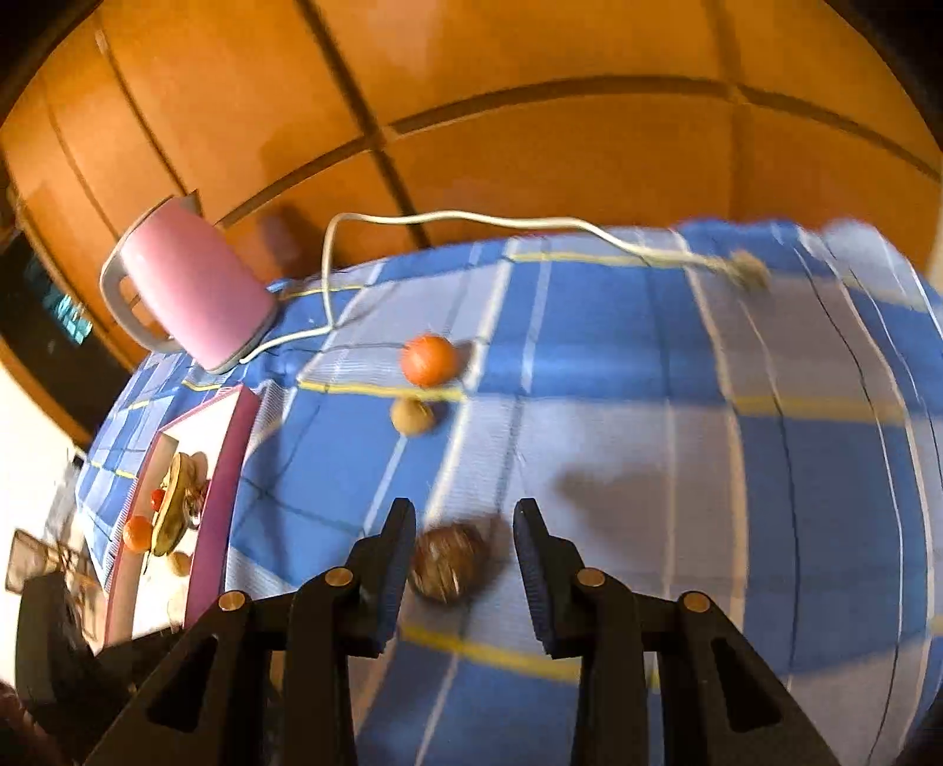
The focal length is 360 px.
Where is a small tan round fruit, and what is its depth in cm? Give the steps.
Pixel: (411, 416)
Edge pixels: (392, 423), (430, 407)
Apparent size = sqrt((430 - 392)**2 + (423 - 407)**2) = 41 px
Real size ~ 2.7 cm
Depth = focal length * real size / apparent size = 360 * 2.7 / 41 = 23.7 cm
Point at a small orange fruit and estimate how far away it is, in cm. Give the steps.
Pixel: (430, 360)
Edge pixels: (402, 370), (456, 351)
Apparent size = sqrt((456 - 402)**2 + (370 - 351)**2) = 57 px
Real size ~ 4.0 cm
Depth = focal length * real size / apparent size = 360 * 4.0 / 57 = 25.3 cm
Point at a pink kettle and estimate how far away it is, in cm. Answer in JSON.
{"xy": [214, 309], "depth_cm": 35.3}
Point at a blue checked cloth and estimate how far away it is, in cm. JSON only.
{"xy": [722, 440], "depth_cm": 16.6}
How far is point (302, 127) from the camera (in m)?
0.304
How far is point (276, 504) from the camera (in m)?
0.229
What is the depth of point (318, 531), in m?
0.215
